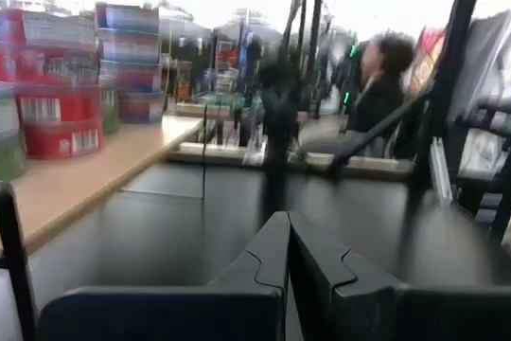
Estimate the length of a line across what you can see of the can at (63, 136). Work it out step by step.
True span ≈ 3.1 cm
Edge pixels: (62, 123), (65, 157)
Span in the image = √((65 − 62)² + (157 − 123)²) = 34 px
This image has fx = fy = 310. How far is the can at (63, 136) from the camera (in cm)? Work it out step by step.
Depth = focal length × true span ÷ span in the image = 310 × 3.1 ÷ 34 = 28.3 cm
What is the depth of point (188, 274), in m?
0.369
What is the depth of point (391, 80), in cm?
202.7
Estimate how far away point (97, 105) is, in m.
0.295
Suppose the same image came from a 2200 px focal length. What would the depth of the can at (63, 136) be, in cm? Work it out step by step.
Depth = focal length × true span ÷ span in the image = 2200 × 3.1 ÷ 34 = 200.6 cm
